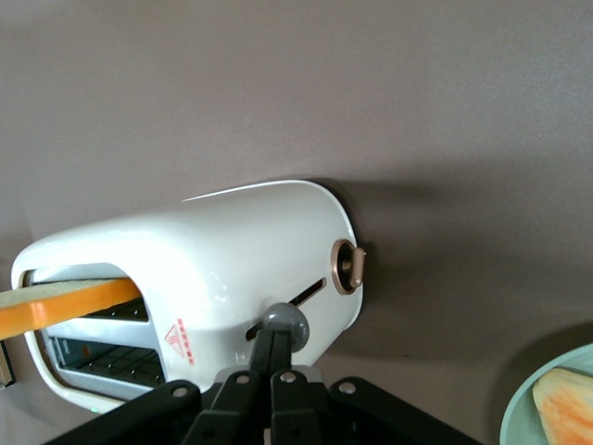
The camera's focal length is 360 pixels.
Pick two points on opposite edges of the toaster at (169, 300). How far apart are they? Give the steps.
Actual size ≈ 25.9 cm
Opposite edges: (25, 336), (362, 254)
Size in pixels = sqrt((362 - 25)^2 + (336 - 254)^2) = 347 px
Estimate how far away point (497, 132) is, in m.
0.23
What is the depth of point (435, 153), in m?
0.25
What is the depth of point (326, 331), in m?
0.24
